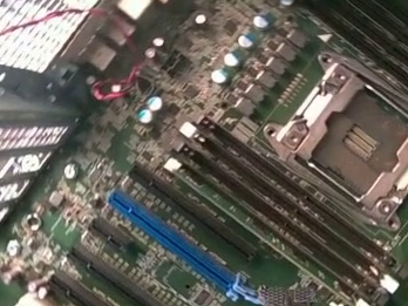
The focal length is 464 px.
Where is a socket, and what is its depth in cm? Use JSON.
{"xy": [355, 138], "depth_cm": 28.5}
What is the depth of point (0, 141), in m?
0.203
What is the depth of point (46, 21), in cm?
21.3
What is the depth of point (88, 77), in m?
0.275
